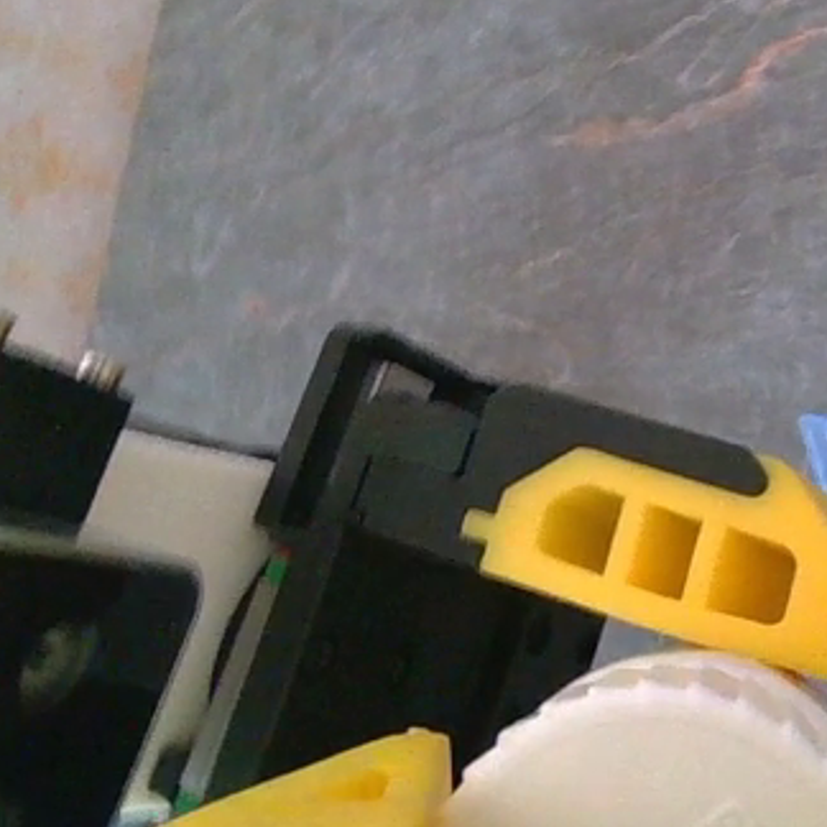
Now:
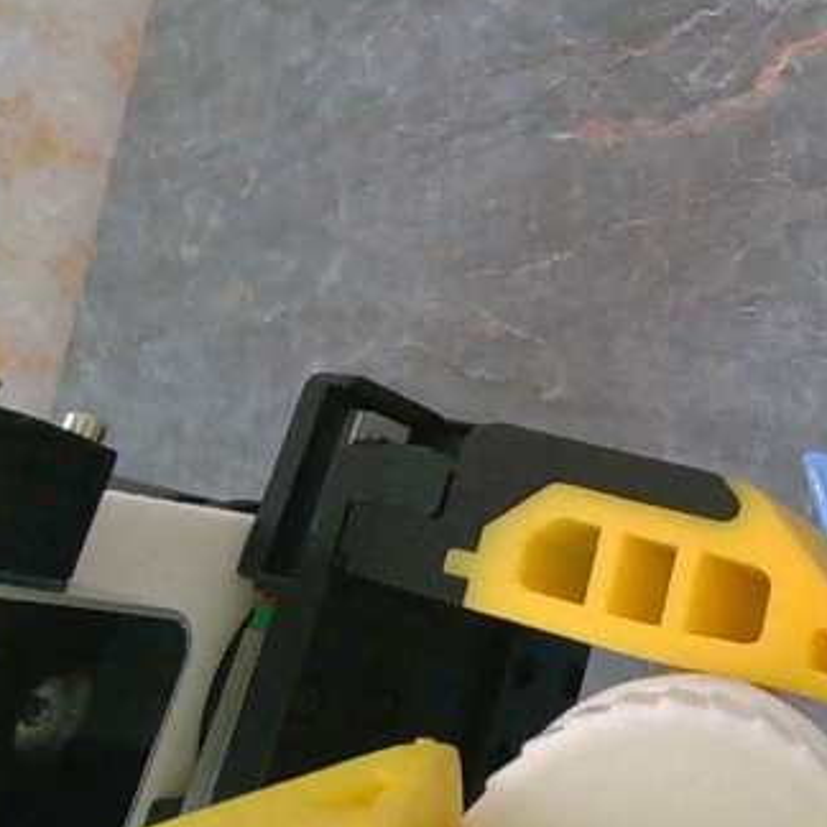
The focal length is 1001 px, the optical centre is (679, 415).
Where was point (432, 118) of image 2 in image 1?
[435, 127]
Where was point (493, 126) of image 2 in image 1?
[494, 132]
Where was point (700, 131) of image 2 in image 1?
[691, 128]
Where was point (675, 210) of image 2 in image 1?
[669, 203]
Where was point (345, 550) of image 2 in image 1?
moved
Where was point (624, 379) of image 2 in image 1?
[626, 364]
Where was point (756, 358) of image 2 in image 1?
[751, 338]
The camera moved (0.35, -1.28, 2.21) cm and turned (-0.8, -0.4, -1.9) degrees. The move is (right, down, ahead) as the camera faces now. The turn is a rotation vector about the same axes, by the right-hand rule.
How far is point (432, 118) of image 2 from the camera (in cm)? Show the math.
Same point in image 1: (435, 127)
Lens distortion: small
With the camera's turn undone = (435, 127) rotated by (0.8, 0.4, 1.9) degrees = (451, 104)
Disparity in x = 451 - 432 = 19 px
Pixels from centre = 451 - 679 = -228 px
Depth = (focal length × move right - pixels from centre × move ahead) / disparity = (1001 × 0.35 - (-228) × 2.21) / 19 = (350.35 - (-503.88)) / 19 = 854.23 / 19 = 45.0 cm
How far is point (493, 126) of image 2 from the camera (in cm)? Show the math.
Same point in image 1: (494, 132)
Lens distortion: small
With the camera's turn undone = (494, 132) rotated by (0.8, 0.4, 1.9) degrees = (510, 111)
Disparity in x = 510 - 493 = 17 px
Pixels from centre = 510 - 679 = -169 px
Depth = (focal length × move right - pixels from centre × move ahead) / disparity = (1001 × 0.35 - (-169) × 2.21) / 17 = (350.35 - (-373.49)) / 17 = 723.84 / 17 = 42.6 cm
